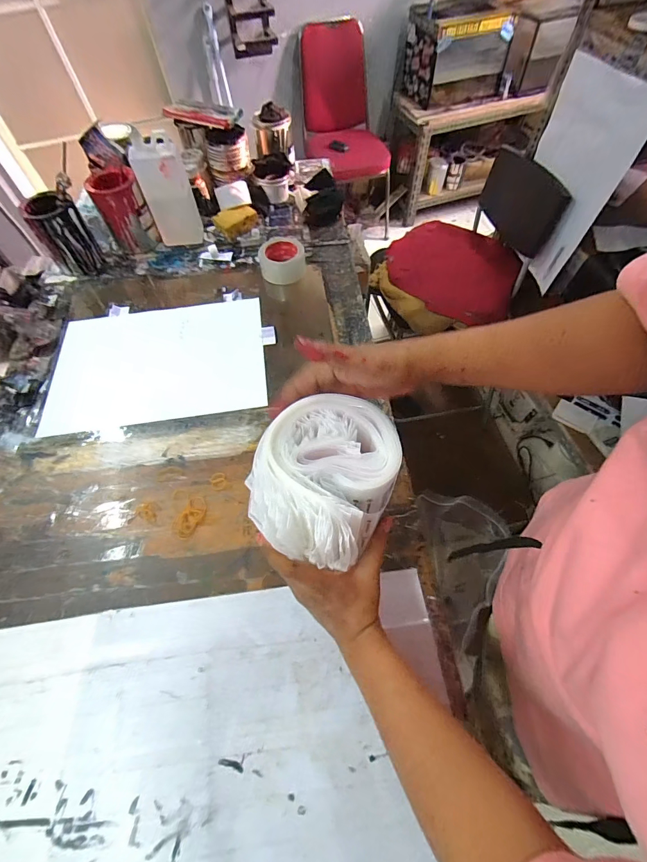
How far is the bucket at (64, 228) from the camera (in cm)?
86.2
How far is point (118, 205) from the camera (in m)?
0.843
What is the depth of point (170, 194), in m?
0.815
